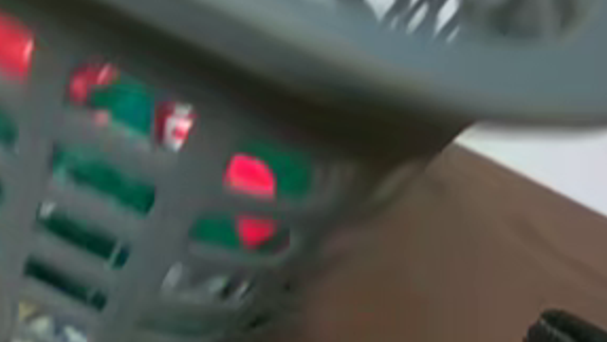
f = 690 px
The difference in camera distance, the surface at (x=369, y=305) minus the surface at (x=89, y=336), is 27 cm.
Seen from the camera, the surface at (x=563, y=167) lies at a depth of 67 cm.
In this photo, of the surface at (x=388, y=222) and the surface at (x=354, y=60), the more distant one is the surface at (x=388, y=222).
The surface at (x=525, y=260) is at a depth of 58 cm.
The surface at (x=89, y=336) and the surface at (x=525, y=260) are 45 cm apart.
Along the camera's viewing axis, the surface at (x=544, y=186) is 68 cm out.
